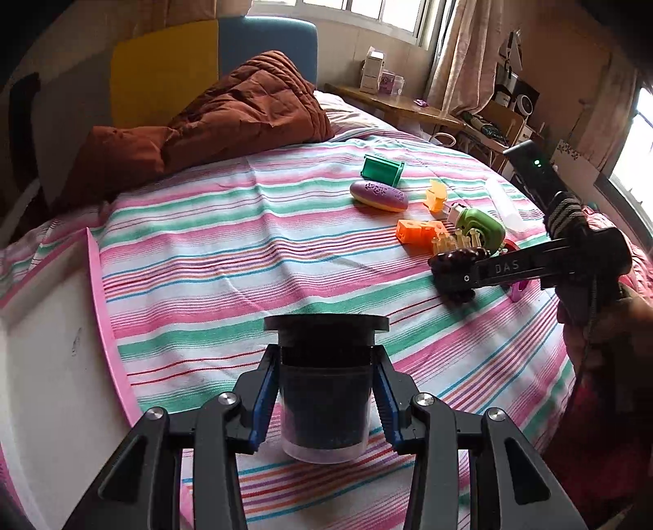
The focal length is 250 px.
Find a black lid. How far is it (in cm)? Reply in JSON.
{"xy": [326, 332], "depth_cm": 9.7}
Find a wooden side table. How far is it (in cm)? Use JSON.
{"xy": [392, 102], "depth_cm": 79.8}
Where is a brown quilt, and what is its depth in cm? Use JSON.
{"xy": [229, 110], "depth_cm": 30.6}
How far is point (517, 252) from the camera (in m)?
0.13
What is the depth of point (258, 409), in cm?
7.2
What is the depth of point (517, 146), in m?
0.12
